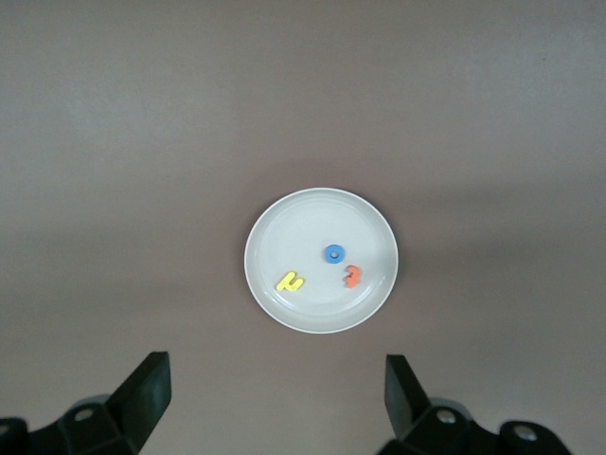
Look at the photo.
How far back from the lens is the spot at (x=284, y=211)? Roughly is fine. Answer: 475 mm.
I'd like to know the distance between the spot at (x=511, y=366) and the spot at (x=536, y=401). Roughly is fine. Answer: 73 mm.
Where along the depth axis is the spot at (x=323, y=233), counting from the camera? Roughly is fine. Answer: 485 mm.
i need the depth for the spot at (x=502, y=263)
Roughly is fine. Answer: 493 mm.
